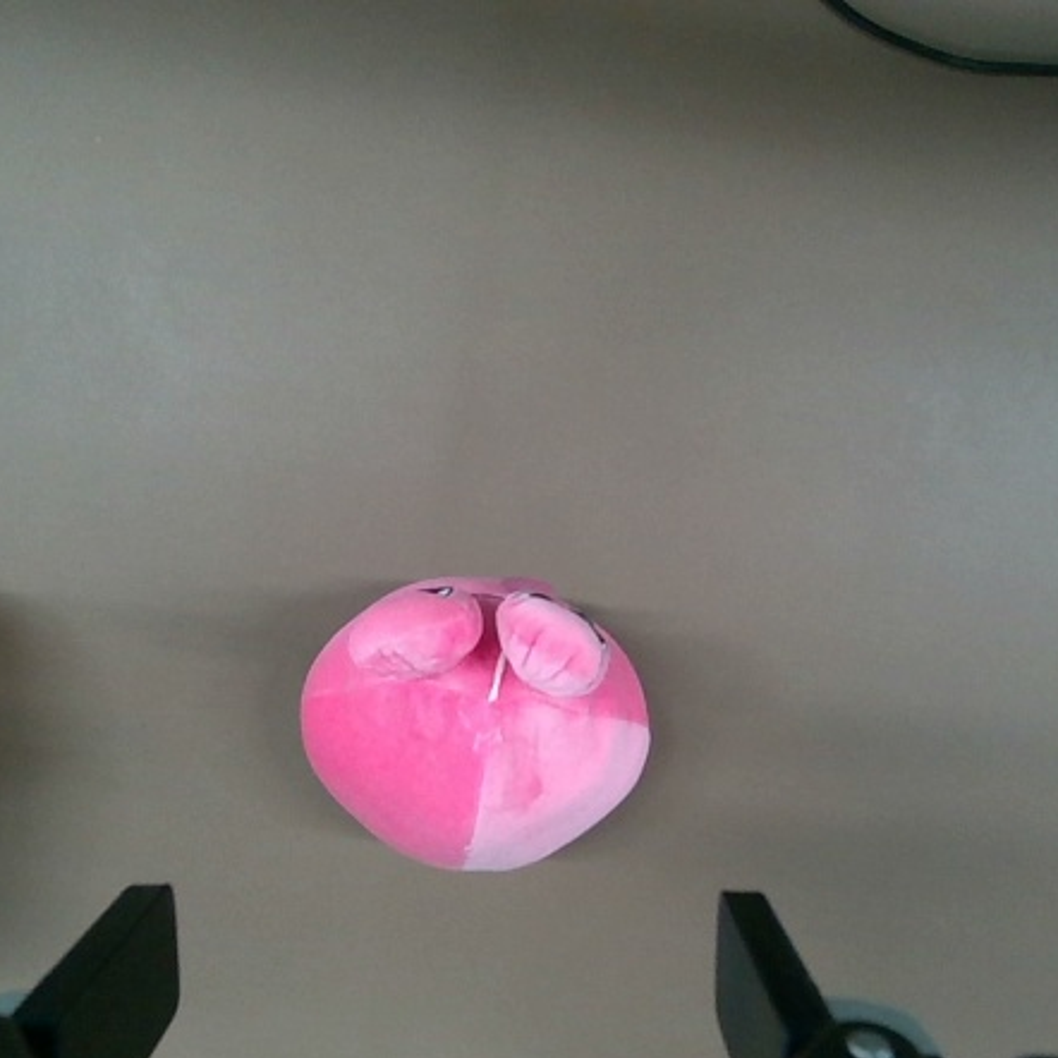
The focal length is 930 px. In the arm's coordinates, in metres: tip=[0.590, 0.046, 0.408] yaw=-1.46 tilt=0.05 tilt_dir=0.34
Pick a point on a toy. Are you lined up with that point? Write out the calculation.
Toy: at (472, 716)
Going straight down, the gripper lands at: (495, 665)
Gap right in the image ≈ -0.011 m
Gap up in the image ≈ -0.024 m
Image right, in the arm's axes = (cos(yaw), sin(yaw)) = (cos(-1.46), sin(-1.46)) = (0.111, -0.994)
Image up, in the arm's axes = (-sin(yaw), cos(yaw)) = (0.994, 0.111)
Move = gap right × image right + gap up × image up = -0.011 × (0.111, -0.994) + (-0.024) × (0.994, 0.111) = (-0.025, 0.008) m
New position = tip + move = (0.590, 0.046) + (-0.025, 0.008) = (0.565, 0.054) m
Length of the move = √((-0.025)² + 0.008²) = 0.026 m
Lined up (within 0.02 m)? 0.026 ≥ 0.02, so no
